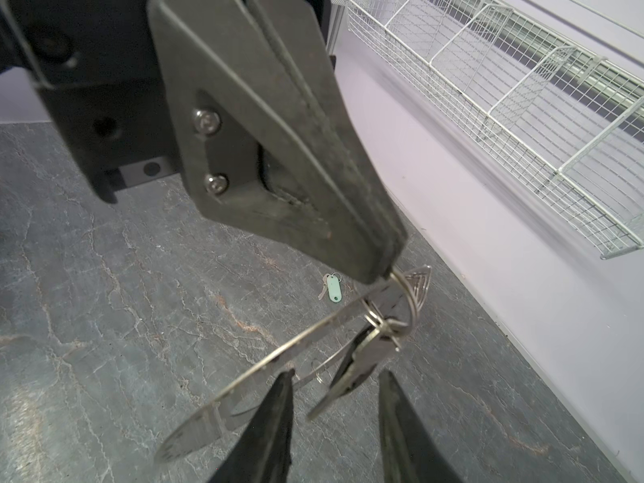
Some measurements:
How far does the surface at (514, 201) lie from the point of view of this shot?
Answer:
about 488 mm
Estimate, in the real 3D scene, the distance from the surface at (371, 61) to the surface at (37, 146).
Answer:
about 691 mm
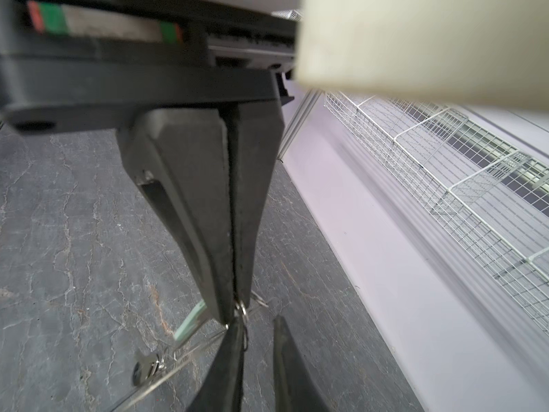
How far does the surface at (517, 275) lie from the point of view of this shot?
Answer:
about 296 mm
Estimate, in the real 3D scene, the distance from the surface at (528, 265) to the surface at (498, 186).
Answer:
about 207 mm
